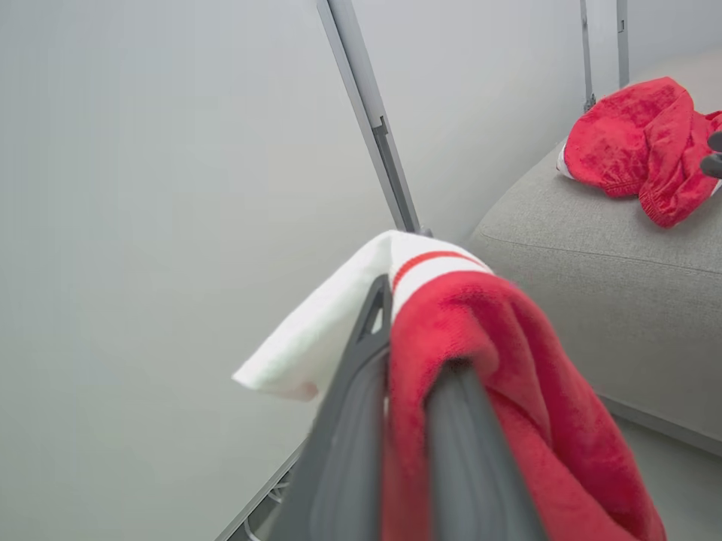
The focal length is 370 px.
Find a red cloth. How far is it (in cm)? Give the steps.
Pixel: (635, 151)
Endpoints: (622, 196), (682, 87)
Span in the image = sqrt((682 - 622)^2 + (196 - 87)^2) = 124 px
True span: about 14.2 cm
Depth = focal length * true span / span in the image = 370 * 14.2 / 124 = 42.4 cm
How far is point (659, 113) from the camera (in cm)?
42.2
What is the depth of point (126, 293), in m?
0.435
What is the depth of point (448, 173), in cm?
87.3
